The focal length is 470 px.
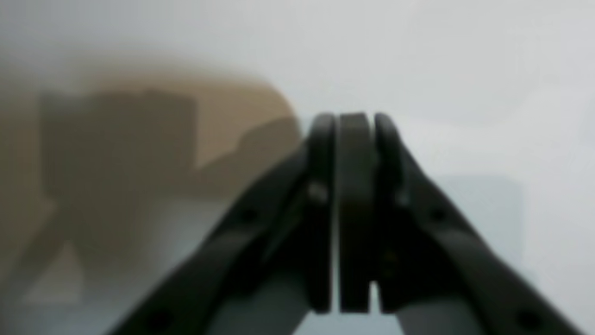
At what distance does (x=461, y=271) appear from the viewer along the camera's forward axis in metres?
0.070

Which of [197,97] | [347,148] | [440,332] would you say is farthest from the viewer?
[197,97]

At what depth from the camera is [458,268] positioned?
2.80 inches

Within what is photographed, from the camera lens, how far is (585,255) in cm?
13.0

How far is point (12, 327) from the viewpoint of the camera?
0.189m

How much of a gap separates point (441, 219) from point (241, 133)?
0.082 m

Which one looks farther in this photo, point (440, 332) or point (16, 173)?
point (16, 173)

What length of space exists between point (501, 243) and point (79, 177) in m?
0.140

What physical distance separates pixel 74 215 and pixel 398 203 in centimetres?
12.7

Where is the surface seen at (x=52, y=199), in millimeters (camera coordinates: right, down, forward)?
(-84, 11, 173)

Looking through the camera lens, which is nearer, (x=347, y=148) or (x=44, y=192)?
(x=347, y=148)

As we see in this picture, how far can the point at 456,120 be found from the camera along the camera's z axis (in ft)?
0.433

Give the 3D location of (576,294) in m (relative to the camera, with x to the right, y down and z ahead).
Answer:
(0.084, 0.039, 0.133)

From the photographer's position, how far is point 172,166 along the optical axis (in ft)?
0.521

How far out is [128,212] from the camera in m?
0.166

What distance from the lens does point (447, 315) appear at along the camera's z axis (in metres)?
0.073

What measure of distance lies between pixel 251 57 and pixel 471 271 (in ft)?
0.323

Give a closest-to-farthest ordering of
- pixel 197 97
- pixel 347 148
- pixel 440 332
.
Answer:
pixel 440 332, pixel 347 148, pixel 197 97

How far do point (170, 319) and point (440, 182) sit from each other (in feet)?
0.311

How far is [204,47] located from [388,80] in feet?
0.188

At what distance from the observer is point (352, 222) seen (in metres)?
0.093

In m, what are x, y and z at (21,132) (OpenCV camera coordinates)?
(-0.093, -0.012, 0.170)

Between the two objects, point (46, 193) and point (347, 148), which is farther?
point (46, 193)
